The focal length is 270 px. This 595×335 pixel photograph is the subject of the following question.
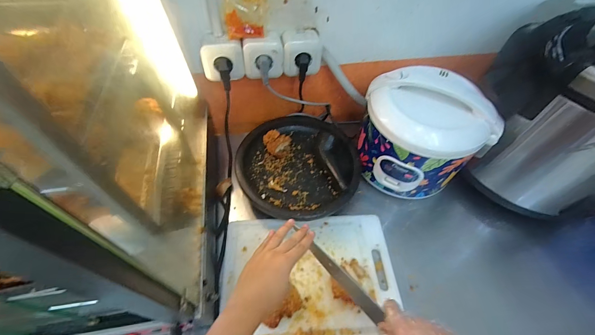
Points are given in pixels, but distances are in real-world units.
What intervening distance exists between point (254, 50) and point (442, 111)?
0.402m

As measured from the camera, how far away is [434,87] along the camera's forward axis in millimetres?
563

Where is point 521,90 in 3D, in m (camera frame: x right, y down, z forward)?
(0.410, -0.140, 0.494)

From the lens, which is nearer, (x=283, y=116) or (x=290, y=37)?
(x=290, y=37)

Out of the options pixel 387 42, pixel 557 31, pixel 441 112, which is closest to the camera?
pixel 557 31

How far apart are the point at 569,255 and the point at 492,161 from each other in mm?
492

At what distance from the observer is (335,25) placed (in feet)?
1.911

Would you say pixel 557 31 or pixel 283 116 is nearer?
pixel 557 31

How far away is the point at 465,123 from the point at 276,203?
421 mm

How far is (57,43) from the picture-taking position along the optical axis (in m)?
0.363

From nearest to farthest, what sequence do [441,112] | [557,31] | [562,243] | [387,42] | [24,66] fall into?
[24,66], [557,31], [441,112], [387,42], [562,243]

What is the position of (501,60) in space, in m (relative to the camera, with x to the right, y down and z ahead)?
(0.389, -0.203, 0.515)

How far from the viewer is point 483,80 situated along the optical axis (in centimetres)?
56.2

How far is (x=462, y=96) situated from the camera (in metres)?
0.546

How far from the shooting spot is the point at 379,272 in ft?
1.874

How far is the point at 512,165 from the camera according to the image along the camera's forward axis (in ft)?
2.054

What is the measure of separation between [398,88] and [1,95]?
57.7 centimetres

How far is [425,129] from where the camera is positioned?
0.560m

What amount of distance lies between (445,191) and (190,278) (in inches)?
24.40

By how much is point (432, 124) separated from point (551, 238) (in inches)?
25.83

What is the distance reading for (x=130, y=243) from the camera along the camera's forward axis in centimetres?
30.4

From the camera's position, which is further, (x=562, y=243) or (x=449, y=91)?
(x=562, y=243)

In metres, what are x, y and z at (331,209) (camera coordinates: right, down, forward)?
(0.076, 0.093, 0.596)
